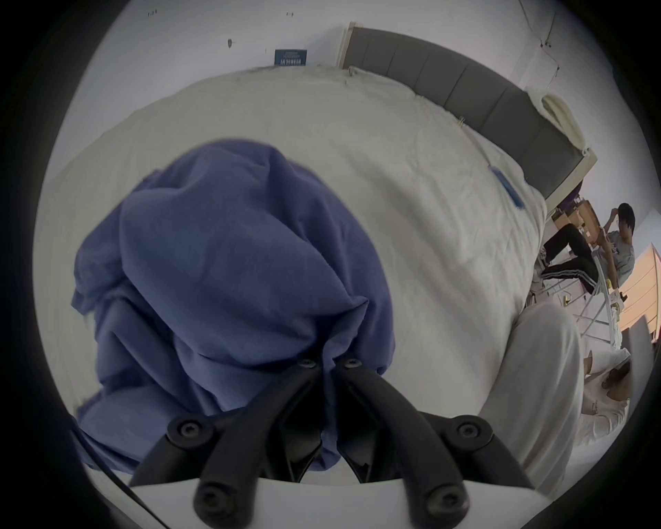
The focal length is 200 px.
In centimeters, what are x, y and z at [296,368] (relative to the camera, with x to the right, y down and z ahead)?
(-1.7, 4.9, 8.4)

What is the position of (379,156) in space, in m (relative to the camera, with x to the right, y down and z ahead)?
(0.073, -0.164, 0.261)

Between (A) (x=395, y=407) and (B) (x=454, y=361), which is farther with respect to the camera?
(B) (x=454, y=361)

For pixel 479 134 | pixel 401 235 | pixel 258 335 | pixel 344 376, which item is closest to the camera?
pixel 344 376

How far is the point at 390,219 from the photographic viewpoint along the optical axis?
0.205m

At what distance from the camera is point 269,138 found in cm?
23.1

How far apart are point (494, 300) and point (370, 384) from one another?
0.231m

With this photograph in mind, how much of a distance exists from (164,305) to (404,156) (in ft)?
1.181

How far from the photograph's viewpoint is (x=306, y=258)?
0.107 m

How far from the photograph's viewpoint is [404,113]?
0.393 meters

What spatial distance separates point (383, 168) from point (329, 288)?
0.711 feet

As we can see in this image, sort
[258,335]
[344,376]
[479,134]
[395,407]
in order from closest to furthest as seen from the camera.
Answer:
[395,407] < [344,376] < [258,335] < [479,134]

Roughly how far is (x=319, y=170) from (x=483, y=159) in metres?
0.523

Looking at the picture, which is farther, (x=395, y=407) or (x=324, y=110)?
(x=324, y=110)

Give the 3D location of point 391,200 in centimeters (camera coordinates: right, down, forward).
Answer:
(7.3, -7.8, 22.1)

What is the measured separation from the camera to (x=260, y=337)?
0.320 feet

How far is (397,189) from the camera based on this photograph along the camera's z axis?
9.21 inches

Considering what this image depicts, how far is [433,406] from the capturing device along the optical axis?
0.128 meters

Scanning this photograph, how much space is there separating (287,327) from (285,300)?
15mm

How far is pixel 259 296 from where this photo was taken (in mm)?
98

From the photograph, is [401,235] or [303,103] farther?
[303,103]

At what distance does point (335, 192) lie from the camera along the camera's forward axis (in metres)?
0.205

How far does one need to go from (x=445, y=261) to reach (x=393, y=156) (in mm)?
188
